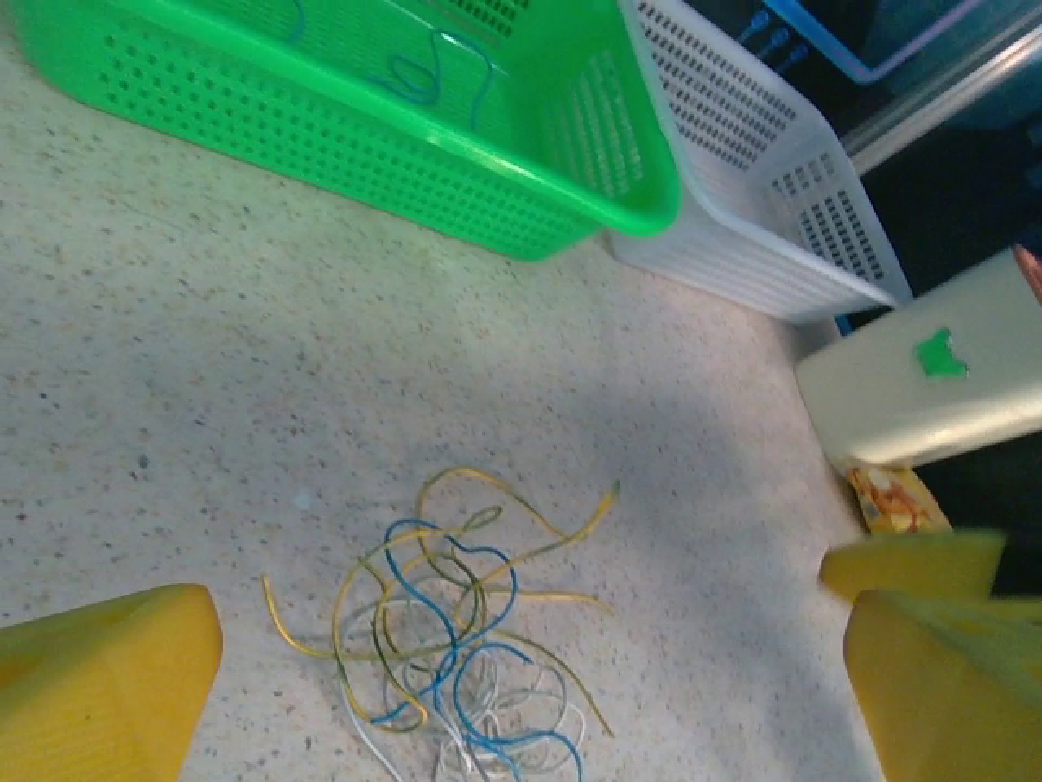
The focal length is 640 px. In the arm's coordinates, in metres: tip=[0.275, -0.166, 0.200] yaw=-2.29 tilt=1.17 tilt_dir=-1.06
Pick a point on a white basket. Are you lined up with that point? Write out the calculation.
White basket: pixel (801, 261)
Where the gripper would land if lowered straight down: (198, 719)
Gap right in the picture ~ 0.311 m
Gap up in the picture ~ 0.316 m
Picture right, in the arm's axes = (cos(yaw), sin(yaw)) = (cos(-2.29), sin(-2.29)) = (-0.659, -0.752)
Picture up, in the arm's axes = (-sin(yaw), cos(yaw)) = (0.752, -0.659)
Move = gap right * picture right + gap up * picture up = 0.311 * (-0.659, -0.752) + 0.316 * (0.752, -0.659) = (0.033, -0.442) m
Goal = tip + move = (0.275, -0.166) + (0.033, -0.442) = (0.308, -0.608) m
Length of the move = sqrt(0.033**2 + (-0.442)**2) = 0.443 m
Lined up (within 0.02 m)? 0.443 >= 0.02, so no
